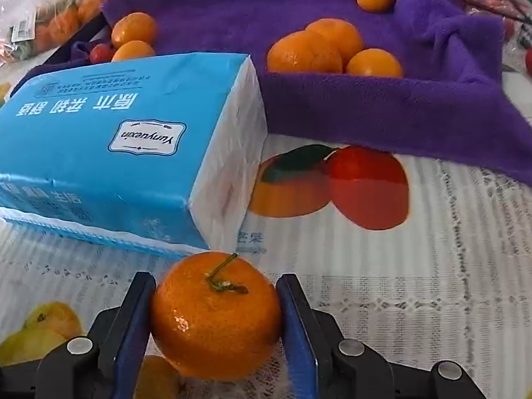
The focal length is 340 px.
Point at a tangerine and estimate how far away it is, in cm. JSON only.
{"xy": [215, 316], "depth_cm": 9.3}
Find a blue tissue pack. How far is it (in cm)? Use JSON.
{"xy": [126, 146], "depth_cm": 11.8}
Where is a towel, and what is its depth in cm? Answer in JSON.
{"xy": [375, 85], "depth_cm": 14.5}
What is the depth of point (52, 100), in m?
0.153
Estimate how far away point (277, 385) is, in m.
0.110
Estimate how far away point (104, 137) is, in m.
0.124
